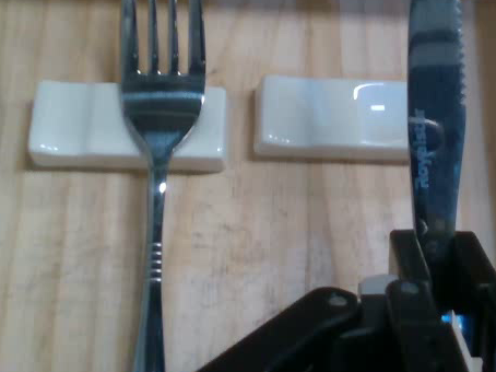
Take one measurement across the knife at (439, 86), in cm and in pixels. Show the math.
True size ≈ 1.5 cm
Opposite edges: (408, 86), (463, 86)
Apparent size = 463 − 408 = 55 px
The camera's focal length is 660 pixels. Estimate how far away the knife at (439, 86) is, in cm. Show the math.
Depth = focal length × true size ÷ apparent size = 660 × 1.5 ÷ 55 = 18.0 cm
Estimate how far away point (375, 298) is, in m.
0.14
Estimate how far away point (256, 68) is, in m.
0.29
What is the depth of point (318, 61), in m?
0.29
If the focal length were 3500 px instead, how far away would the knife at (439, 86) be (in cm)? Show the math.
Depth = focal length × true size ÷ apparent size = 3500 × 1.5 ÷ 55 = 95.5 cm
